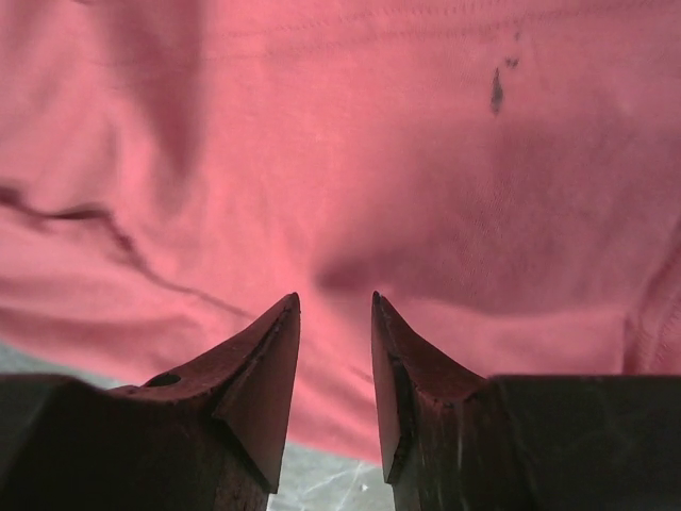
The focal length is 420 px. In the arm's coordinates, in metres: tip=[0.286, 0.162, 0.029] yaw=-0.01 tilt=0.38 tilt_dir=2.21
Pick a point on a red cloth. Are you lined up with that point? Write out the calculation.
Red cloth: at (464, 159)
Going straight down, the gripper lands at: (347, 273)
Gap right in the image: about 0.038 m
Gap up in the image: about 0.050 m
Image right, in the arm's axes = (cos(yaw), sin(yaw)) = (cos(-0.01), sin(-0.01)) = (1.000, -0.010)
Image up, in the arm's axes = (-sin(yaw), cos(yaw)) = (0.010, 1.000)
Move = gap right * image right + gap up * image up = 0.038 * (1.000, -0.010) + 0.050 * (0.010, 1.000) = (0.038, 0.050) m
New position = tip + move = (0.286, 0.162) + (0.038, 0.050) = (0.324, 0.212) m
Length of the move = sqrt(0.038^2 + 0.050^2) = 0.063 m
Lined up (within 0.02 m)? 0.063 >= 0.02, so no
